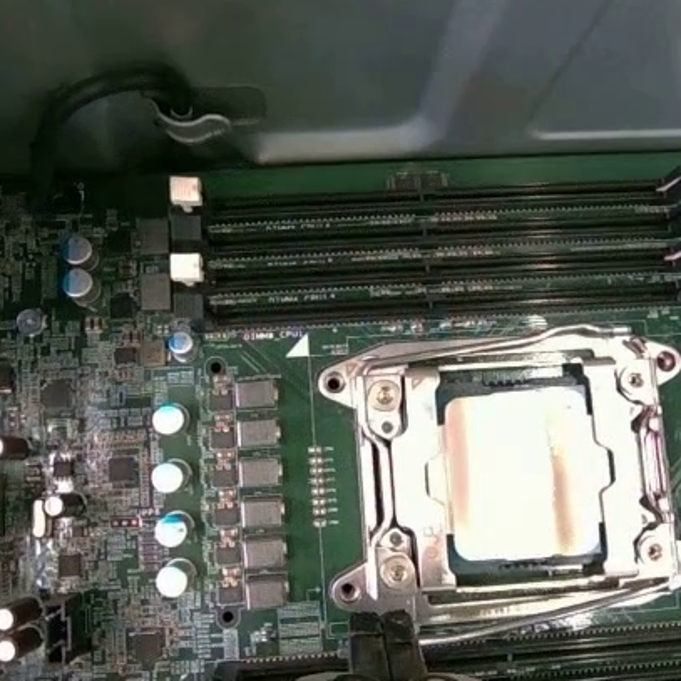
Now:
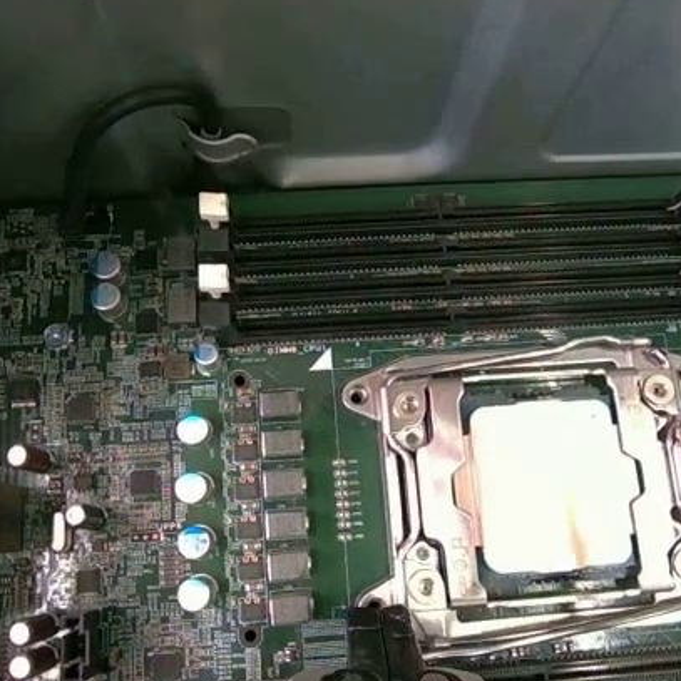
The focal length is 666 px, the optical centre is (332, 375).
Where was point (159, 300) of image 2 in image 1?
[133, 284]
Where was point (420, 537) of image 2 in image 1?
[393, 525]
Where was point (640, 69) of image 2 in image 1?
[631, 53]
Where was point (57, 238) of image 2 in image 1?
[27, 217]
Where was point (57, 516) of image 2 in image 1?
[37, 503]
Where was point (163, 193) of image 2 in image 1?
[135, 169]
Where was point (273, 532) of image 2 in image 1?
[249, 520]
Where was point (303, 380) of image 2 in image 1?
[280, 367]
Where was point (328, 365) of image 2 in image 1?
[305, 352]
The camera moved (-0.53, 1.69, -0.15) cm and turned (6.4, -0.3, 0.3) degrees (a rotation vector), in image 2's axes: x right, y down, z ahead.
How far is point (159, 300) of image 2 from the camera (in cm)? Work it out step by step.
In image 1: (133, 284)
Lens distortion: small
Without the rotation = (133, 284) rotated by (-6.4, 0.3, -0.3) degrees = (138, 360)
Shift in y = 360 - 300 = 60 px
Pixels from centre = 360 - 375 = -15 px
Depth = (focal length * move down - pixels from centre * move ahead) / shift = (666 * 1.69 - (-15) * (-0.15)) / 60 = (1125.54 - 2.25) / 60 = 1123.29 / 60 = 18.7 cm
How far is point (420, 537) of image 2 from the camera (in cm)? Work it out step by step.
In image 1: (393, 525)
Lens distortion: small
Without the rotation = (393, 525) rotated by (-6.4, 0.3, -0.3) degrees = (400, 605)
Shift in y = 605 - 537 = 68 px
Pixels from centre = 605 - 375 = 230 px
Depth = (focal length * move down - pixels from centre * move ahead) / shift = (666 * 1.69 - 230 * (-0.15)) / 68 = (1125.54 - (-34.5)) / 68 = 1160.04 / 68 = 17.1 cm
